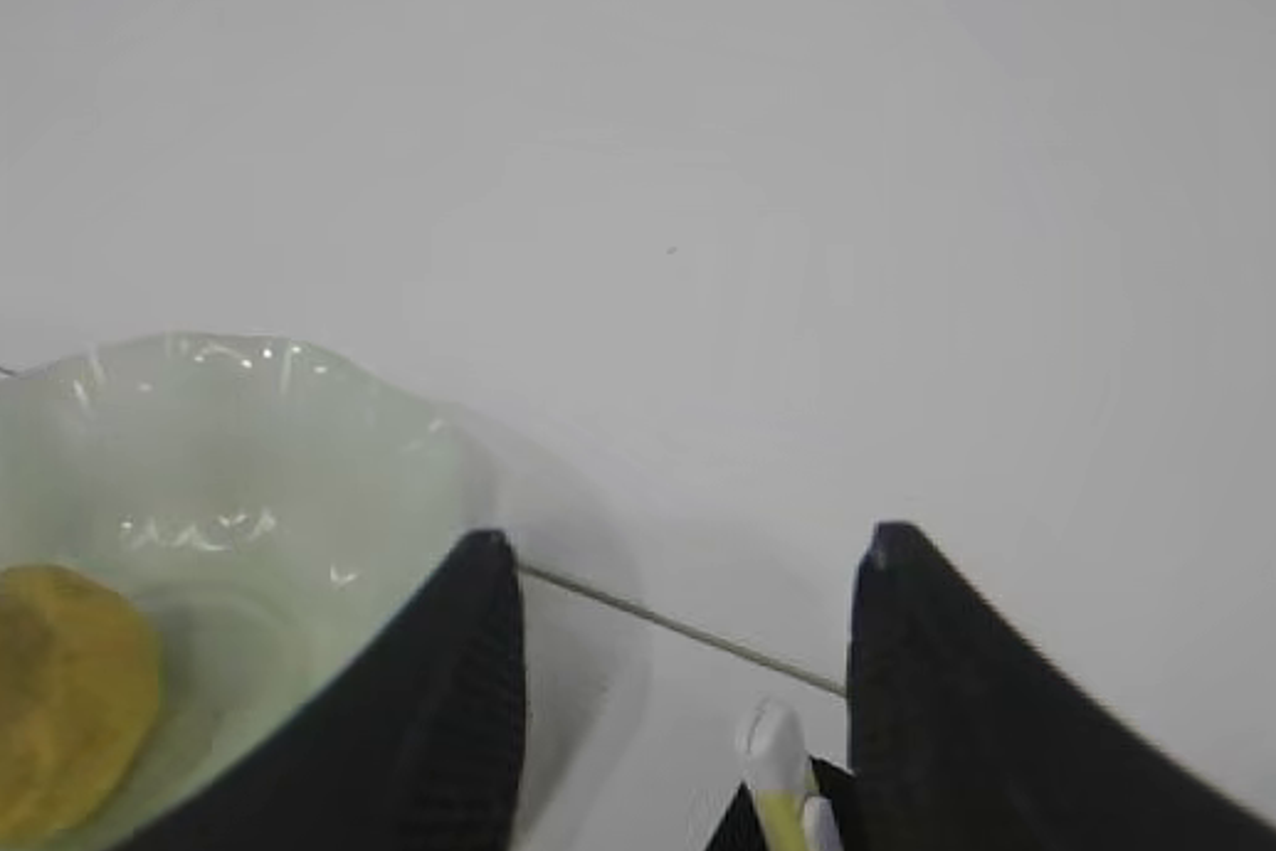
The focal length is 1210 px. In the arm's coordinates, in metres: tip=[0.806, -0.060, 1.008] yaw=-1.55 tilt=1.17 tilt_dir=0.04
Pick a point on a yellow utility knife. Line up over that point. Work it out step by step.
Yellow utility knife: at (783, 827)
Spot straight below the gripper: below the image
Error right in the image ≈ 0.015 m
Error up in the image ≈ 0.020 m
Image right, in the arm's axes = (cos(yaw), sin(yaw)) = (cos(-1.55), sin(-1.55)) = (0.021, -1.000)
Image up, in the arm's axes = (-sin(yaw), cos(yaw)) = (1.000, 0.021)
Move = error right * image right + error up * image up = 0.015 * (0.021, -1.000) + 0.020 * (1.000, 0.021) = (0.020, -0.015) m
New position = tip + move = (0.806, -0.060) + (0.020, -0.015) = (0.826, -0.075) m
Length of the move = sqrt(0.020^2 + (-0.015)^2) = 0.025 m
Already lined up (within 0.02 m)? 0.025 >= 0.02, so no
